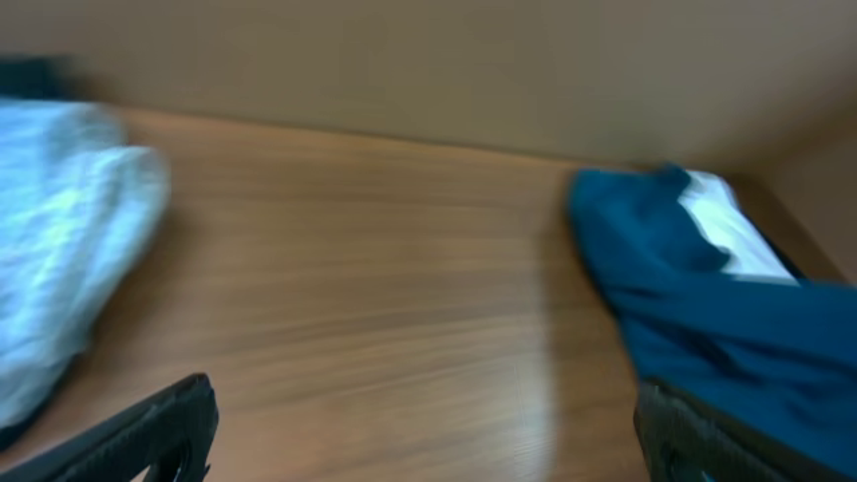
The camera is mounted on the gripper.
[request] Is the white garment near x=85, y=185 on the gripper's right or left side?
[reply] Left.
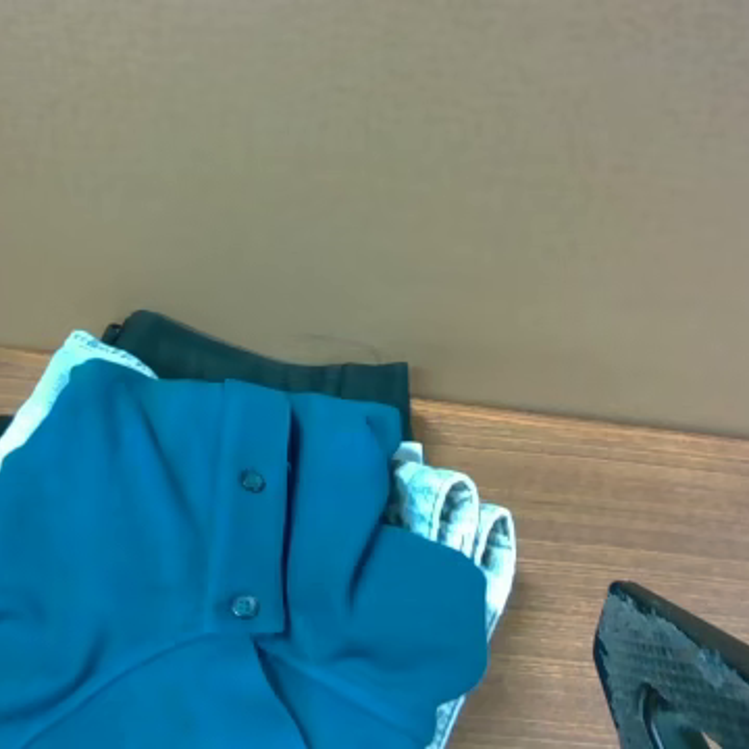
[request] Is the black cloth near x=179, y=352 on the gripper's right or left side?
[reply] Left.
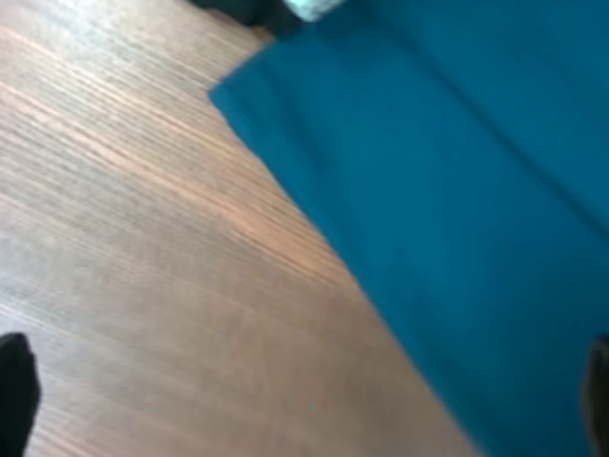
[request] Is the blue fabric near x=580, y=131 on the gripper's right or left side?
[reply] Right.
